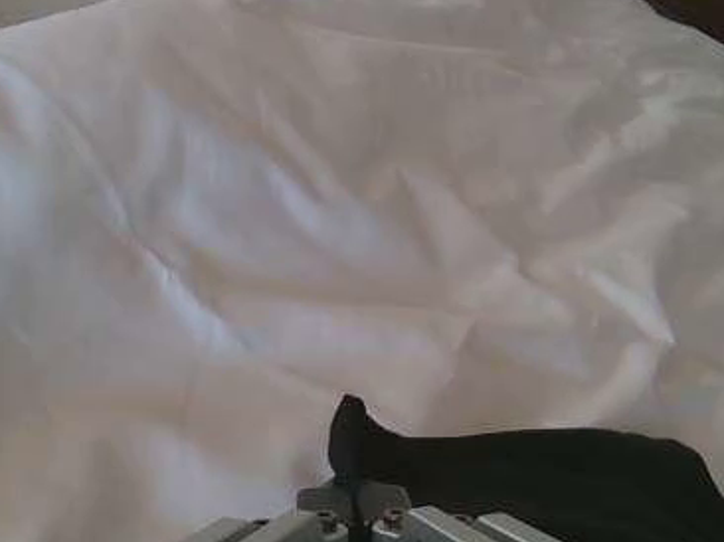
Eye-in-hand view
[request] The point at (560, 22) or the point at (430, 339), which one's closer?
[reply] the point at (430, 339)
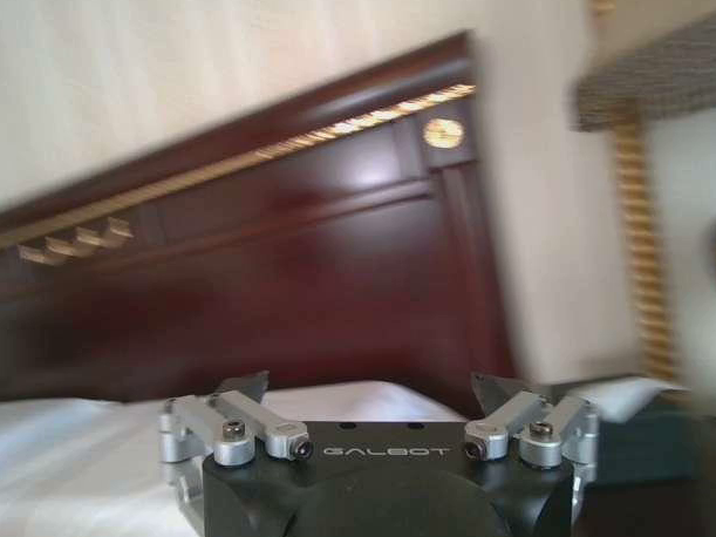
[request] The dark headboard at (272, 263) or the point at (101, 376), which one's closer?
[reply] the dark headboard at (272, 263)
